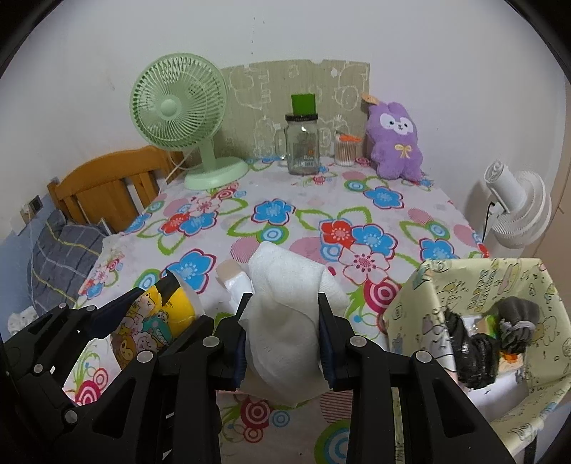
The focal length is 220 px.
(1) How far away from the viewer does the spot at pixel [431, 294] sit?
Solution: About 117 millimetres from the camera.
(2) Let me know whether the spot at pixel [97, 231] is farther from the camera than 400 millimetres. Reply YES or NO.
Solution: YES
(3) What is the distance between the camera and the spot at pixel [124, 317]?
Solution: That's 119 millimetres.
